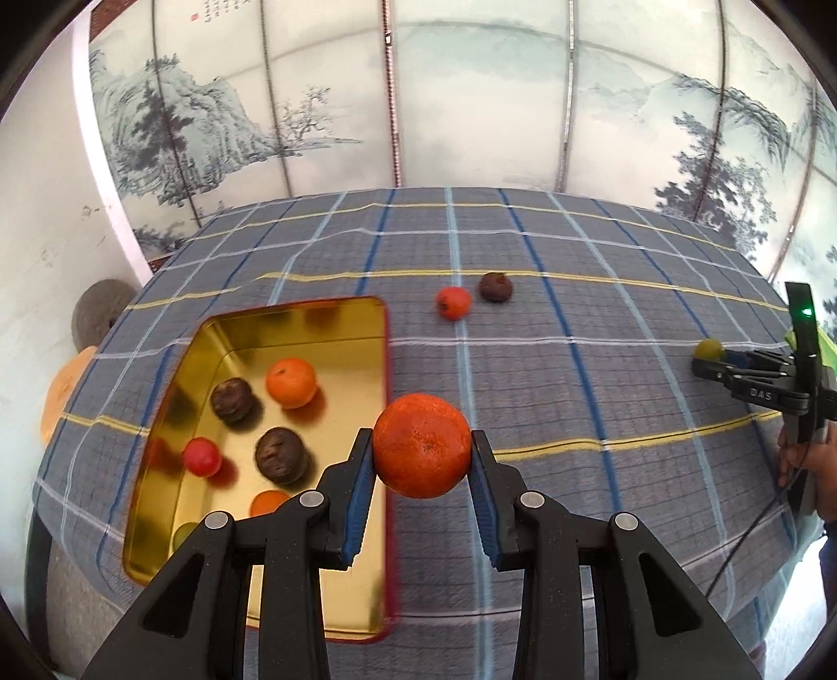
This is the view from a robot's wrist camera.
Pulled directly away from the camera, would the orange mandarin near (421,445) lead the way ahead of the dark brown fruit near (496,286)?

No

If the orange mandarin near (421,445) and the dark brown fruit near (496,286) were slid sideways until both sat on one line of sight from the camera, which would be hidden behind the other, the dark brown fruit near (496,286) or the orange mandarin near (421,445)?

The dark brown fruit

